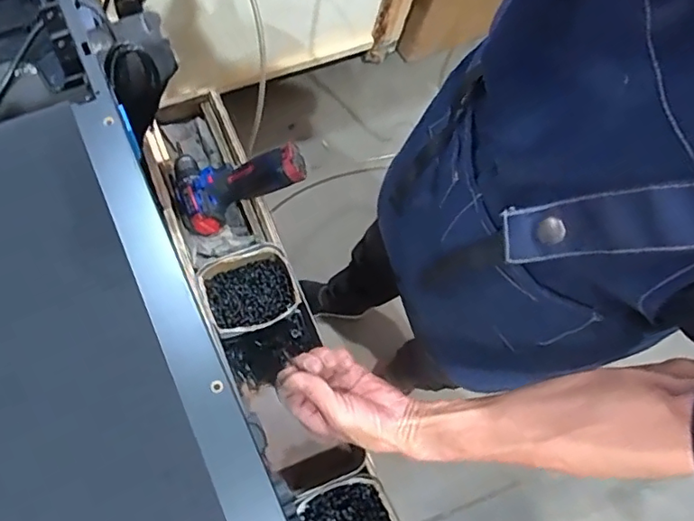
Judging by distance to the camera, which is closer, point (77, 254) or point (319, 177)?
point (77, 254)

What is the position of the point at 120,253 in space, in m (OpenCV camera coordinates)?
(-0.223, -0.007, 0.515)

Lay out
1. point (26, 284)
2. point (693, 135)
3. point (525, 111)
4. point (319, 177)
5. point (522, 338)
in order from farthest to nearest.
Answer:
point (319, 177)
point (522, 338)
point (26, 284)
point (525, 111)
point (693, 135)

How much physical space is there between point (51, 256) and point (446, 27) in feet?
4.489

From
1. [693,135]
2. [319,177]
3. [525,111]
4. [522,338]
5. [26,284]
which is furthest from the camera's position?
[319,177]

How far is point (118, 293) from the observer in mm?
526

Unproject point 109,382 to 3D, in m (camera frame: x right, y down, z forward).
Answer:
(-0.241, 0.124, 0.526)

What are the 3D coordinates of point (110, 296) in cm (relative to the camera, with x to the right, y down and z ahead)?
(-23.8, 3.6, 52.4)

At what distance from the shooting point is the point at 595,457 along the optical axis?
44.5cm

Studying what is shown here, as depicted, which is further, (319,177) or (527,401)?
(319,177)

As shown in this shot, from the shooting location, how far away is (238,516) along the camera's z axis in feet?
1.941

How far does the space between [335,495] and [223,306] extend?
28.0cm

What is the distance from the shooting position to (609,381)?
0.454 meters

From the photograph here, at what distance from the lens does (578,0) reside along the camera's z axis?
12.70 inches

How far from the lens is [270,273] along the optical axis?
76.4cm

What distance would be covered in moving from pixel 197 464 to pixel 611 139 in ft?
1.462

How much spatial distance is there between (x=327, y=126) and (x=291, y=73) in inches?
7.13

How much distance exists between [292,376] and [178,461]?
5.85 inches

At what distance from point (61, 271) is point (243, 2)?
3.147 feet

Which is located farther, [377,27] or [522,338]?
[377,27]

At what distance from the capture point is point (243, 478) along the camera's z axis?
0.612 meters

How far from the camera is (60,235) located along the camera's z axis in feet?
1.591

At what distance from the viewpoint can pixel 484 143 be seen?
47.2 centimetres
